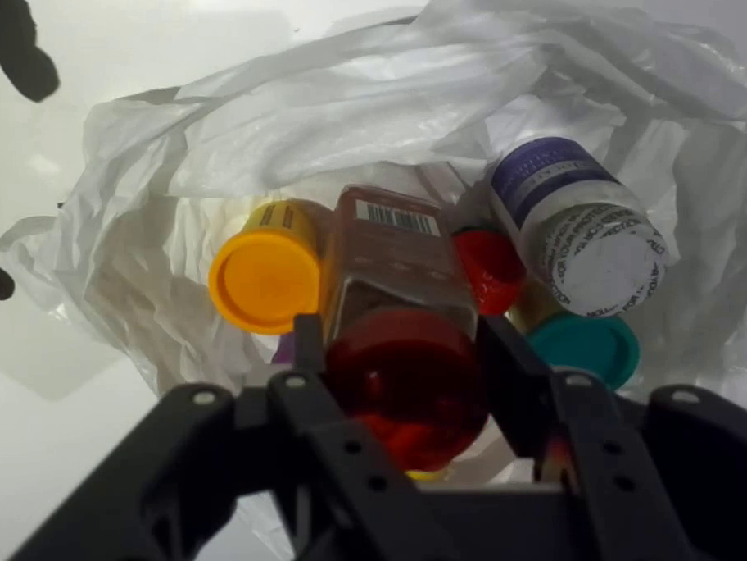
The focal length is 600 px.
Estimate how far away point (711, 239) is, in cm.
26.0
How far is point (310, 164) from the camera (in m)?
0.239
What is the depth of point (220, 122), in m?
0.239
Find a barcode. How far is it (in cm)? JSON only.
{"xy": [405, 219], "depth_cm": 20.9}
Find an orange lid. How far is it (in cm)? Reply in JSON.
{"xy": [266, 262], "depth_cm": 26.1}
